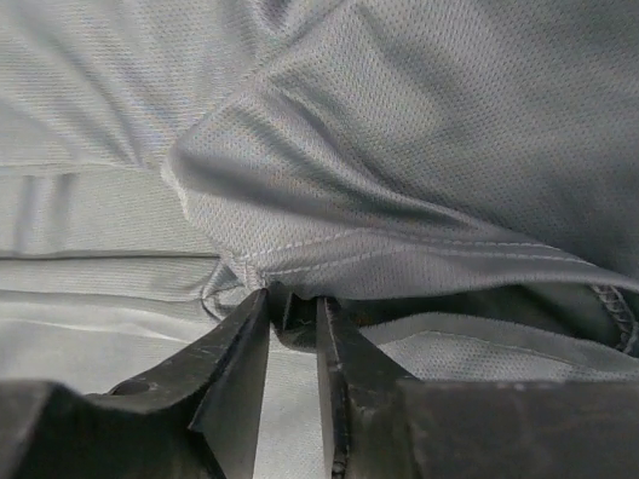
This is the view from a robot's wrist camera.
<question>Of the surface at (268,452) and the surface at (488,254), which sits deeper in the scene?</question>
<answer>the surface at (268,452)</answer>
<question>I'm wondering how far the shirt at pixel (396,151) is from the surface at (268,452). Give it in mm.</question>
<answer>139 millimetres</answer>
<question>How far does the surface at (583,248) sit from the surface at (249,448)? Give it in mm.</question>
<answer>111 millimetres</answer>
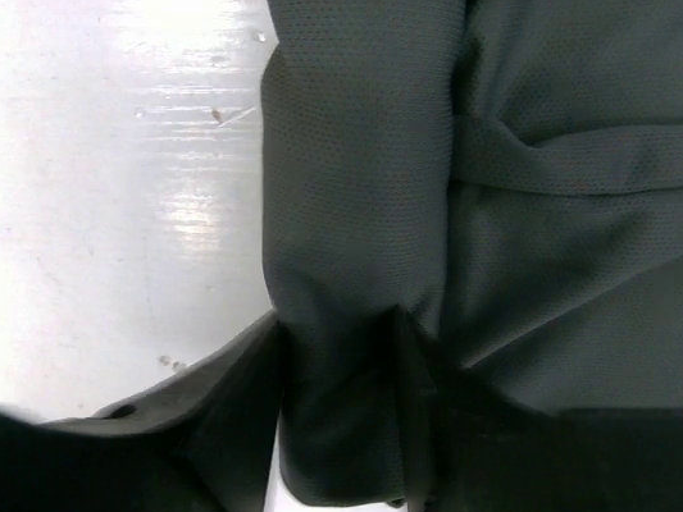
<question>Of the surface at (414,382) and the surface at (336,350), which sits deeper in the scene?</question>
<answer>the surface at (336,350)</answer>
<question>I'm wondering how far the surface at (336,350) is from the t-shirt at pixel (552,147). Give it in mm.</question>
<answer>75 millimetres</answer>
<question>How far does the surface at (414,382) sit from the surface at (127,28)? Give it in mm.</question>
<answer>120 millimetres</answer>
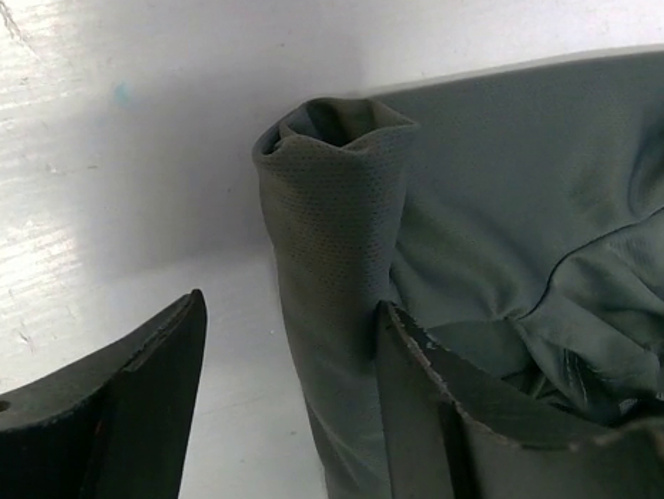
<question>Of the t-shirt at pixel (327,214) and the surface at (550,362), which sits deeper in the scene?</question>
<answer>the surface at (550,362)</answer>
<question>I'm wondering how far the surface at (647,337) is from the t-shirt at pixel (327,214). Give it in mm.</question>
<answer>183 millimetres</answer>
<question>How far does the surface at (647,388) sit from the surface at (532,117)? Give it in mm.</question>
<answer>145 millimetres</answer>
